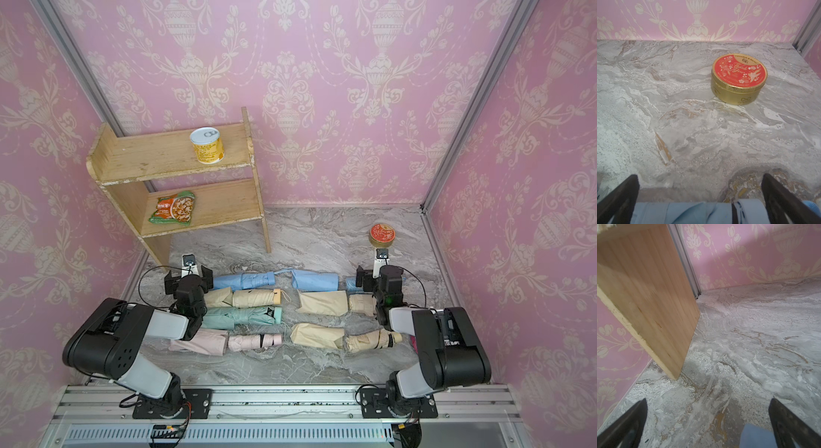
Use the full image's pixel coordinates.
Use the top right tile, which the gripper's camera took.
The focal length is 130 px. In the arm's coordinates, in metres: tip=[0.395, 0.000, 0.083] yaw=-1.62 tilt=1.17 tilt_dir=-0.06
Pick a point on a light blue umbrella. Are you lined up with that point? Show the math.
Light blue umbrella: at (693, 212)
Spot straight below the gripper: (697, 196)
Gap right in the picture ≈ -0.004 m
Gap up in the picture ≈ -0.016 m
Picture right, in the arm's axes = (cos(yaw), sin(yaw)) = (cos(-1.62), sin(-1.62)) = (-0.049, -0.999)
Picture up, in the arm's axes = (-sin(yaw), cos(yaw)) = (0.999, -0.049)
Move = gap right × picture right + gap up × picture up = -0.004 × (-0.049, -0.999) + (-0.016) × (0.999, -0.049) = (-0.016, 0.005) m
Target = tip + move = (0.395, 0.000) + (-0.016, 0.005) = (0.379, 0.005) m
Length of the move = √((-0.016)² + 0.005²) = 0.017 m
Lined up (within 0.02 m)? 0.017 < 0.02, so yes
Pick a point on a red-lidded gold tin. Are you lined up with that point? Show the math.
Red-lidded gold tin: at (738, 77)
Spot straight below the gripper: (697, 196)
Gap right in the picture ≈ 0.067 m
Gap up in the picture ≈ 0.155 m
Picture right, in the arm's axes = (cos(yaw), sin(yaw)) = (cos(-1.62), sin(-1.62)) = (-0.049, -0.999)
Picture up, in the arm's axes = (-sin(yaw), cos(yaw)) = (0.999, -0.049)
Move = gap right × picture right + gap up × picture up = 0.067 × (-0.049, -0.999) + 0.155 × (0.999, -0.049) = (0.152, -0.075) m
Target = tip + move = (0.395, 0.000) + (0.152, -0.075) = (0.547, -0.075) m
Length of the move = √(0.152² + (-0.075)²) = 0.169 m
Lined up (within 0.02 m)? 0.169 ≥ 0.02, so no
